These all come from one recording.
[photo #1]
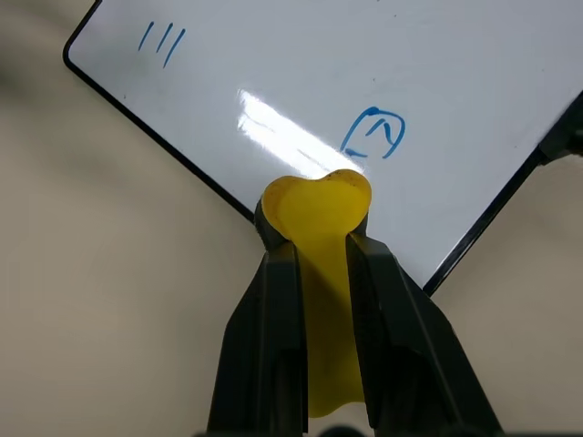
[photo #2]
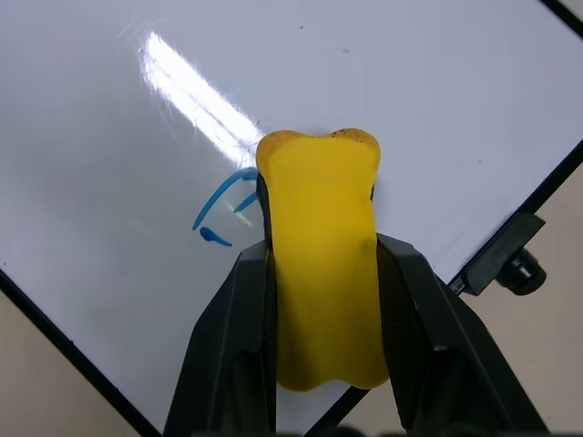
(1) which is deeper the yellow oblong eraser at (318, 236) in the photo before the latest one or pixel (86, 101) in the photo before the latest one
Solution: pixel (86, 101) in the photo before the latest one
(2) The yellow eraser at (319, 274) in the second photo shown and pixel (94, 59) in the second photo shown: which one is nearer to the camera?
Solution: the yellow eraser at (319, 274) in the second photo shown
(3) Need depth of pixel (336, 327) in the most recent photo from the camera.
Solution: 8.9 cm
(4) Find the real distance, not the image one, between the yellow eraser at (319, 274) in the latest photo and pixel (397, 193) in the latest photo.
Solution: 4.3 cm
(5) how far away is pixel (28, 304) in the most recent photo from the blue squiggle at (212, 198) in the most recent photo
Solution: 6.3 cm
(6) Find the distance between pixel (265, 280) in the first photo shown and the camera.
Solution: 7.3 cm
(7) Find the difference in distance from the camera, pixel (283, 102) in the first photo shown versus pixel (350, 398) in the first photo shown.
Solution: 11.1 cm
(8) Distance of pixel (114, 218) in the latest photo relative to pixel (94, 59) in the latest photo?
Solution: 5.5 cm
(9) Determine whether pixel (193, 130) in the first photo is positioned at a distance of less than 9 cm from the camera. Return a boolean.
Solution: false
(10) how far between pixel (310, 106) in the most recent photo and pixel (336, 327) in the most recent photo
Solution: 7.3 cm
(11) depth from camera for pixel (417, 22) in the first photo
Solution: 18.6 cm
